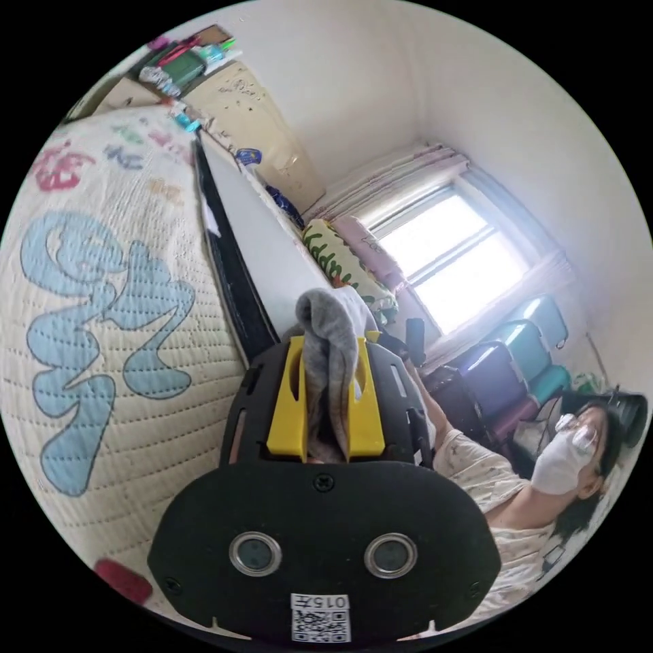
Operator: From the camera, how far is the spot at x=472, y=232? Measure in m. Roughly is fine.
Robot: 2.69 m
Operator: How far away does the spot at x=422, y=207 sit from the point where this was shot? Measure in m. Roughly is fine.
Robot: 3.09 m
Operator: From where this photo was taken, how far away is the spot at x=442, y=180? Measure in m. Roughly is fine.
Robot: 2.62 m
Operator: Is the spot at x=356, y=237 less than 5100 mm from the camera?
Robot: yes
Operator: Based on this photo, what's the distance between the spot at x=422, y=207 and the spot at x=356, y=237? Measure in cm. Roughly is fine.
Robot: 216 cm
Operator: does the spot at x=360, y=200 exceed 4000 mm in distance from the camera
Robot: no
